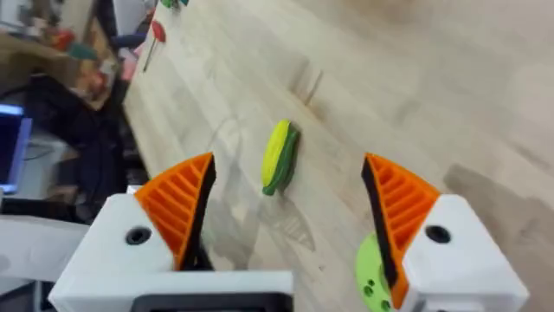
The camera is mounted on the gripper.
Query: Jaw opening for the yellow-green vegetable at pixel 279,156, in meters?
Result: 0.039 meters
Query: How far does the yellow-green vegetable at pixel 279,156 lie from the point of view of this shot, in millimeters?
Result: 372 millimeters
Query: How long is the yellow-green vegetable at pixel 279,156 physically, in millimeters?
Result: 93 millimeters
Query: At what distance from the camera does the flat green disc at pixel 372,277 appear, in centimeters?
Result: 28.2 centimeters
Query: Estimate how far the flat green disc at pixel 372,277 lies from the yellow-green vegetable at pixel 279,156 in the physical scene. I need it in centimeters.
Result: 16.3 centimeters
